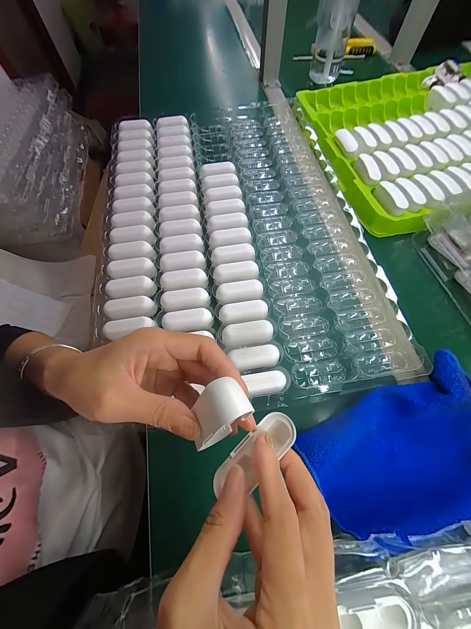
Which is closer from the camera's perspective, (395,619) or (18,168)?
(395,619)

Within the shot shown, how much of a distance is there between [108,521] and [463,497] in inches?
15.10

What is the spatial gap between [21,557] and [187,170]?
511 mm

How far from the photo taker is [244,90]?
0.709 metres

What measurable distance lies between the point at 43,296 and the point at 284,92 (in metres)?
0.843

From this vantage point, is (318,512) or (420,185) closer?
(318,512)

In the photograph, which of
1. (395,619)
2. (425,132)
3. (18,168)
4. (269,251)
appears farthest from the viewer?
(18,168)

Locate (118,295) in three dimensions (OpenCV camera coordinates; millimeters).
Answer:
(-156, -25, 314)

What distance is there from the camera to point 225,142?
0.474 metres

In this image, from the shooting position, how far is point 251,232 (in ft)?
1.175

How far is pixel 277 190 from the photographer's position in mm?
420

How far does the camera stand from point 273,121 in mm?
506

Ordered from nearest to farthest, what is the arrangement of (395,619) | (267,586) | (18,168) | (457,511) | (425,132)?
1. (267,586)
2. (395,619)
3. (457,511)
4. (425,132)
5. (18,168)

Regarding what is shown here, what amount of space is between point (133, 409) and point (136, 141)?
0.506 metres

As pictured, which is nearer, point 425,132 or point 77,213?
point 425,132

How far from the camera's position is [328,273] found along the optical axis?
0.347m

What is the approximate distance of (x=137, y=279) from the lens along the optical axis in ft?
1.060

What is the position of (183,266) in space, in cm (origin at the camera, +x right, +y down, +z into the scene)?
(-7.3, -6.8, 33.0)

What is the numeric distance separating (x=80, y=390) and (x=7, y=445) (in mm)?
118

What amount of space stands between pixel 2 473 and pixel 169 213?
1.149 ft

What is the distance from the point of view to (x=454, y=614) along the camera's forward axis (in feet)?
0.550

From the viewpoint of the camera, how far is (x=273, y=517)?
0.378 ft

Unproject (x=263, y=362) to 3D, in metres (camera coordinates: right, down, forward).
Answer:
(0.032, 0.056, 0.272)
